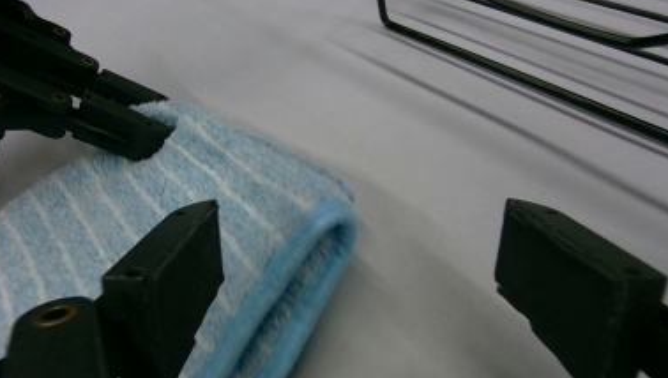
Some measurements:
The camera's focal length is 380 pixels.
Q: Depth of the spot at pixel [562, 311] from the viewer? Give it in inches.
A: 3.0 inches.
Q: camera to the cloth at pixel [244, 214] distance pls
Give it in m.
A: 0.158 meters.
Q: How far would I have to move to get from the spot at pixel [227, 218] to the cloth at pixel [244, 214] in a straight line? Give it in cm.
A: 0.9 centimeters.
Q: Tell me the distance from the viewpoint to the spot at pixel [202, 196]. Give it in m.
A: 0.170 meters.
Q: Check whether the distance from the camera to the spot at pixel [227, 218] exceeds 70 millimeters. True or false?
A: True.
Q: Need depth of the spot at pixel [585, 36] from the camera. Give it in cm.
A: 18.5 centimeters.
